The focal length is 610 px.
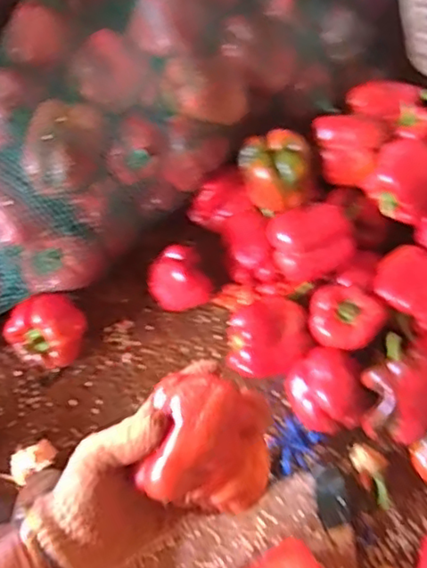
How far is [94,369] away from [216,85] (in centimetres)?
41.6

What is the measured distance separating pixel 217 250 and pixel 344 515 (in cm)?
42.2

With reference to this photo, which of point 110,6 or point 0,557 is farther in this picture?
point 110,6

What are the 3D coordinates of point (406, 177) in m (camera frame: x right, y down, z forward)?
(0.247, -0.137, 0.761)

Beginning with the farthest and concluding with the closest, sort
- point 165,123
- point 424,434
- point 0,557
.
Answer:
point 165,123 → point 424,434 → point 0,557

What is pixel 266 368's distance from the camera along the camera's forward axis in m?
0.768

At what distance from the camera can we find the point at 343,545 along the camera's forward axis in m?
0.705

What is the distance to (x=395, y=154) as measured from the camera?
76.8 cm

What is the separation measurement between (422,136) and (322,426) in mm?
424

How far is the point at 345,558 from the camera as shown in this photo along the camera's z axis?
27.55 inches

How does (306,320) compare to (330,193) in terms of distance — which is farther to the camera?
(330,193)

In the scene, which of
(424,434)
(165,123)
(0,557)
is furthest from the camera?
(165,123)

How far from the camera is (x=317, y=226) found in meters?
0.762

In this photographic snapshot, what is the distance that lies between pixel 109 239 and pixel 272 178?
244 mm

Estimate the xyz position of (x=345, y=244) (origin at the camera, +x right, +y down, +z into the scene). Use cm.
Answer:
(17.3, -5.2, 78.7)

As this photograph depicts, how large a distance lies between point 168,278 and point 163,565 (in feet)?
1.130

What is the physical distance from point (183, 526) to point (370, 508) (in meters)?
0.222

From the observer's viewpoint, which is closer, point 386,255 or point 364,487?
point 364,487

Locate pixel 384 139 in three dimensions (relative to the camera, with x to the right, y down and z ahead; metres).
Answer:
(0.231, -0.195, 0.801)

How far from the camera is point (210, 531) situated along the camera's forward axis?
729 millimetres

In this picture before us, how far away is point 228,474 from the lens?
1.311 feet

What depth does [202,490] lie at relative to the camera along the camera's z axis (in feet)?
1.310

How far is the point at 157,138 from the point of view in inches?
31.19
